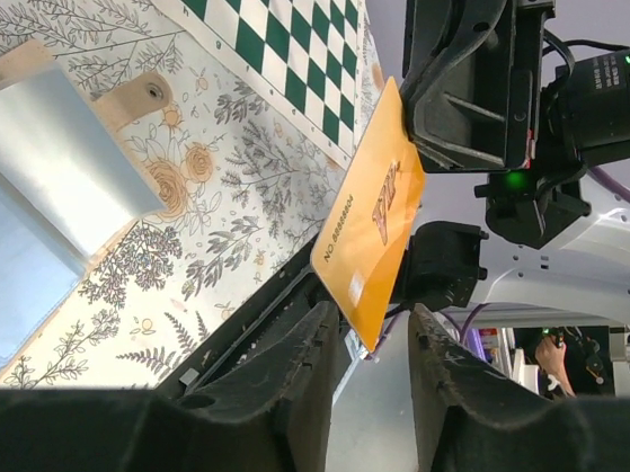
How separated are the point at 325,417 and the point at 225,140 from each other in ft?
1.06

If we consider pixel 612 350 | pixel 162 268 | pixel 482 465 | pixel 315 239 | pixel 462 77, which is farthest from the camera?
pixel 612 350

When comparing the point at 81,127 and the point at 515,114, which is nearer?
the point at 515,114

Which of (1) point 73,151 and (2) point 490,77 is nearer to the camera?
(2) point 490,77

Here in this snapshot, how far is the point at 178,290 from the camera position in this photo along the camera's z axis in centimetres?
34.4

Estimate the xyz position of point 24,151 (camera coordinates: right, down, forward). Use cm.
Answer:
(-13.9, -4.0, 25.3)

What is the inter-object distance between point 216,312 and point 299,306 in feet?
0.36

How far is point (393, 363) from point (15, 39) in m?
0.54

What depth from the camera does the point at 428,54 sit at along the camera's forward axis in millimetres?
220

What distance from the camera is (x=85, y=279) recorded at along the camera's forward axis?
0.28m

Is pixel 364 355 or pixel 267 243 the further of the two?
pixel 364 355

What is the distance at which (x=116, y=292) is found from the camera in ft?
0.99

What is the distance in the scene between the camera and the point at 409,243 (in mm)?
530

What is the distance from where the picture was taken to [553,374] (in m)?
1.39

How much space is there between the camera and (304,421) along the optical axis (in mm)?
83

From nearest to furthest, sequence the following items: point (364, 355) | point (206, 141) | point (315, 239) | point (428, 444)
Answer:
point (428, 444) < point (206, 141) < point (315, 239) < point (364, 355)

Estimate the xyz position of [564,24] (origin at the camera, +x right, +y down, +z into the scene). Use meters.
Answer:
(0.340, -0.290, 0.629)

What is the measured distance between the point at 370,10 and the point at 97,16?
502 mm

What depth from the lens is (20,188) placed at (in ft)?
0.83

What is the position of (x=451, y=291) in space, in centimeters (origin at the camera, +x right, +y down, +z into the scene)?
(13.7, 5.5, 47.1)

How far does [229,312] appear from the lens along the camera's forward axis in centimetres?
38.6

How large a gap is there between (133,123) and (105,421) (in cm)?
32.2

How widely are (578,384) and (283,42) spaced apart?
54.16 inches
